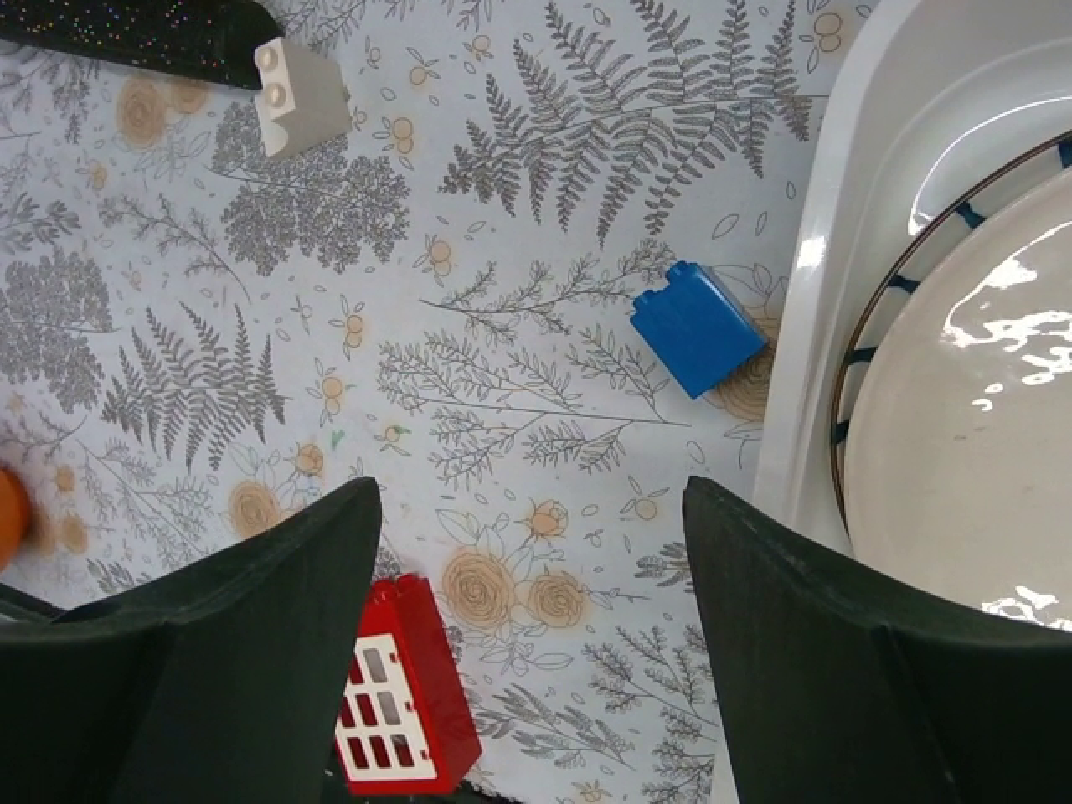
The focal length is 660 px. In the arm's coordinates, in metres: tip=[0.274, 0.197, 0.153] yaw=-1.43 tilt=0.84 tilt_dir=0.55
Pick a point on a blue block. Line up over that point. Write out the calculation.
Blue block: pixel (694, 325)
Spot straight below the gripper: (670, 420)
Offset right in the picture: about 0.016 m
Offset up in the picture: about 0.038 m
Picture right, in the arm's axes = (cos(yaw), sin(yaw)) = (cos(-1.43), sin(-1.43)) = (0.140, -0.990)
Picture up, in the arm's axes = (-sin(yaw), cos(yaw)) = (0.990, 0.140)
Move = offset right * picture right + offset up * picture up = 0.016 * (0.140, -0.990) + 0.038 * (0.990, 0.140) = (0.040, -0.011) m
Goal = tip + move = (0.274, 0.197) + (0.040, -0.011) = (0.314, 0.186) m
Distance to move = sqrt(0.040^2 + (-0.011)^2) = 0.041 m
Lined up before the move (within 0.02 m)? 0.041 >= 0.02, so no
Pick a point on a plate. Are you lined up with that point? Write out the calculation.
Plate: pixel (958, 451)
Spot straight below the gripper: (670, 420)
Offset right in the picture: about 0.101 m
Offset up in the picture: about -0.002 m
Picture right, in the arm's axes = (cos(yaw), sin(yaw)) = (cos(-1.43), sin(-1.43)) = (0.140, -0.990)
Picture up, in the arm's axes = (-sin(yaw), cos(yaw)) = (0.990, 0.140)
Move = offset right * picture right + offset up * picture up = 0.101 * (0.140, -0.990) + (-0.002) * (0.990, 0.140) = (0.012, -0.100) m
Goal = tip + move = (0.274, 0.197) + (0.012, -0.100) = (0.286, 0.097) m
Distance to move = sqrt(0.012^2 + (-0.100)^2) = 0.101 m
Lined up (within 0.02 m)? 0.101 >= 0.02, so no
